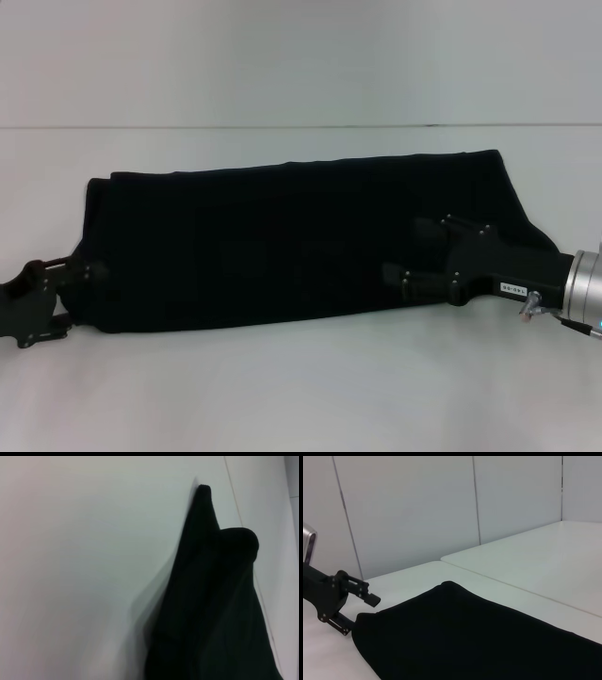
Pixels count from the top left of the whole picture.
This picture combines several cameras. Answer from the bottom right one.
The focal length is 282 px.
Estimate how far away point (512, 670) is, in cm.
34.7
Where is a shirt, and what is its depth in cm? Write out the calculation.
Position in the image: (480, 638)
Edges: (352, 630), (565, 630)
Apparent size = 565 − 352 = 213 px
True size ≈ 33.7 cm
Distance from the camera = focal length × true size / apparent size = 282 × 33.7 / 213 = 44.6 cm
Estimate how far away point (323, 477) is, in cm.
68.1
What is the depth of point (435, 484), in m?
0.826
